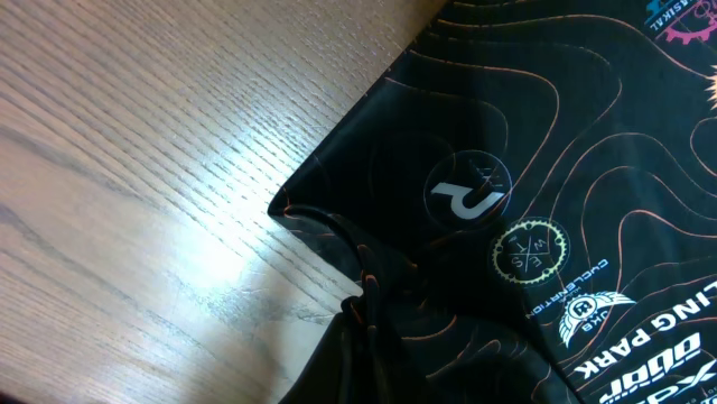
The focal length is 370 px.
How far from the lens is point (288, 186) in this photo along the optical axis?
7.44 inches

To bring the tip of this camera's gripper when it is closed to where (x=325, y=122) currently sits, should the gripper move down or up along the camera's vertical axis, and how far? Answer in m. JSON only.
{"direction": "up", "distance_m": 0.072}

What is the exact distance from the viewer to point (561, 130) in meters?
0.170

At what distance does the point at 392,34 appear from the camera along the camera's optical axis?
16.0 cm

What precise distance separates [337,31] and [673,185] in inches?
7.15

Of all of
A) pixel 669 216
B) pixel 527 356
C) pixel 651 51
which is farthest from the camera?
pixel 527 356

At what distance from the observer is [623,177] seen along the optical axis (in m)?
0.178

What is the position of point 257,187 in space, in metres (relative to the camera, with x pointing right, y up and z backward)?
(-0.055, 0.008, -0.190)

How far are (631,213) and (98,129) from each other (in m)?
0.274

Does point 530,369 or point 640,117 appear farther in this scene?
point 530,369

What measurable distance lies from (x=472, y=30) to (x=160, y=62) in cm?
14.1

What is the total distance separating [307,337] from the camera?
228 millimetres

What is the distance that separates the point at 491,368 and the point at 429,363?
0.040 meters

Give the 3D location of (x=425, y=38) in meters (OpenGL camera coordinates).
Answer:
(0.028, 0.072, -0.159)

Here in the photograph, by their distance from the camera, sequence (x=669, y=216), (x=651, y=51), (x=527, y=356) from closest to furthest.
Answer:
(x=651, y=51), (x=669, y=216), (x=527, y=356)

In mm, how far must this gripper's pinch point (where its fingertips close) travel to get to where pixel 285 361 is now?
165

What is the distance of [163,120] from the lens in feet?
0.582

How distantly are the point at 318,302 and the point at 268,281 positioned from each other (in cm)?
3.2

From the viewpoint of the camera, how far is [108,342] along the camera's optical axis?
0.234 meters

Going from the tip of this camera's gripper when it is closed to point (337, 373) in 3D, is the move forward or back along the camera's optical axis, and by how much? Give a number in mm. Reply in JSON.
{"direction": "back", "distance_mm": 31}

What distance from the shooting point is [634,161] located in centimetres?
17.6

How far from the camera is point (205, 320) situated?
22.5 centimetres

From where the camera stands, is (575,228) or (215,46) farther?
(575,228)

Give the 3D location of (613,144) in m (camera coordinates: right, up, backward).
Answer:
(0.120, 0.028, -0.173)

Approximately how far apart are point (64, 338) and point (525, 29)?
31.8 cm

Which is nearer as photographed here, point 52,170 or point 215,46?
point 215,46

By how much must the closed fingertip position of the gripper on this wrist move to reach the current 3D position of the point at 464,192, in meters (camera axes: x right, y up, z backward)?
(0.052, 0.039, -0.088)
